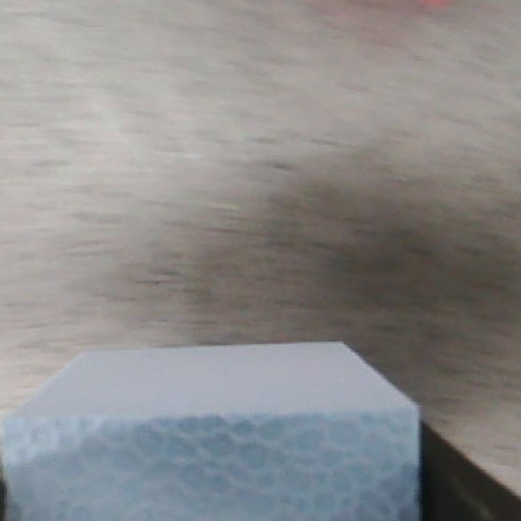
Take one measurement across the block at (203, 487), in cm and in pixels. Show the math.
Actual size: about 5.7 cm
Edge pixels: (7, 487), (417, 487)
Size in the image = 417 - 7 = 410 px
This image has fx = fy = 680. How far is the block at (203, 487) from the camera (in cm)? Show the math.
Depth = focal length * actual size / size in the image = 680 * 5.7 / 410 = 9.5 cm
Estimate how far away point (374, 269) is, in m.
0.202
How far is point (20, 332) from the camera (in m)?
0.204
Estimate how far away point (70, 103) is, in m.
0.203
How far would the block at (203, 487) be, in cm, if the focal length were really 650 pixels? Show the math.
Depth = focal length * actual size / size in the image = 650 * 5.7 / 410 = 9.0 cm
